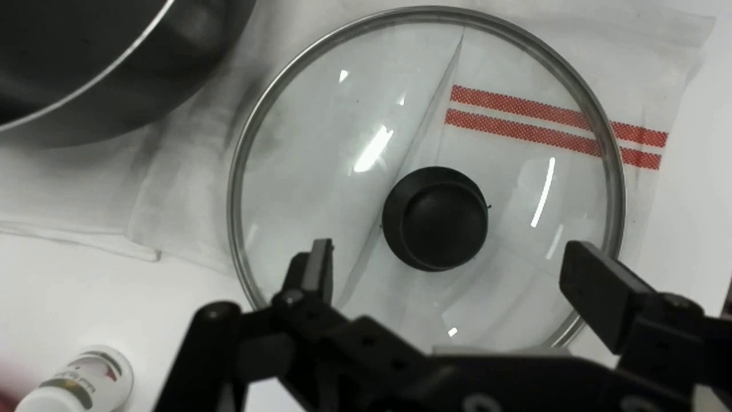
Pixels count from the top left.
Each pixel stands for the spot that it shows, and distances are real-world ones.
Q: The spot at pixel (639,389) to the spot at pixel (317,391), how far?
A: 2.8 inches
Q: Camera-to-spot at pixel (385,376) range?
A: 3.2 inches
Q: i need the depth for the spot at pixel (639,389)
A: 3.0 inches
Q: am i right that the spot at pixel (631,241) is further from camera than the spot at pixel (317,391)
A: Yes
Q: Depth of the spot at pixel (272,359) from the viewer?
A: 4.4 inches
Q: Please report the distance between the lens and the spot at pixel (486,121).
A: 10.7 inches
